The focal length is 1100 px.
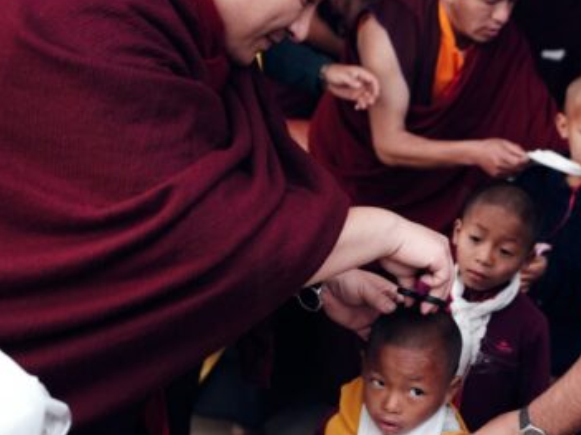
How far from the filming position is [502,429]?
191cm

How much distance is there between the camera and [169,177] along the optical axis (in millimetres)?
1641

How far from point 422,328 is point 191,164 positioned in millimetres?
609

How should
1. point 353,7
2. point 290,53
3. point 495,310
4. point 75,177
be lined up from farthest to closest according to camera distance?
point 353,7
point 290,53
point 495,310
point 75,177

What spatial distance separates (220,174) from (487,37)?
201 cm

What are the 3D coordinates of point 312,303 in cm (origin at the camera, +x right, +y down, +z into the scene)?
(5, 19, 238)

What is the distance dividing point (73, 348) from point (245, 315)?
10.4 inches

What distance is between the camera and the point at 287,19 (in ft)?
6.33

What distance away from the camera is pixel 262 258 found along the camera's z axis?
1663mm

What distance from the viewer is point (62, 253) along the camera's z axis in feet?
5.35

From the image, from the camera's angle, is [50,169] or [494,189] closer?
[50,169]

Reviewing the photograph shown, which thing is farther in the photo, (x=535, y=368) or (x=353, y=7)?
(x=353, y=7)

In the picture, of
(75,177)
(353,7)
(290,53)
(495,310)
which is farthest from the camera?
(353,7)

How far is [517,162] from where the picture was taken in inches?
128

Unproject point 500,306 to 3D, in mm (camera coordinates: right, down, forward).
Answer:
(486, 207, 2517)

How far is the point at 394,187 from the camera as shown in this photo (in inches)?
141

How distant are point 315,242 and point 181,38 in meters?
0.39

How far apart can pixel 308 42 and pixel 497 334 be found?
6.23 ft

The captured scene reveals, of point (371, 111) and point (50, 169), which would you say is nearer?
point (50, 169)

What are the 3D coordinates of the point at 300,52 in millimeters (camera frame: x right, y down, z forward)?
(31, -493, 3304)

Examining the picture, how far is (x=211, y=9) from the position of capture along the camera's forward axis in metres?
1.84

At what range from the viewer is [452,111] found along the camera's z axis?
3.51 metres

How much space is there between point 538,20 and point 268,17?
3.62 meters
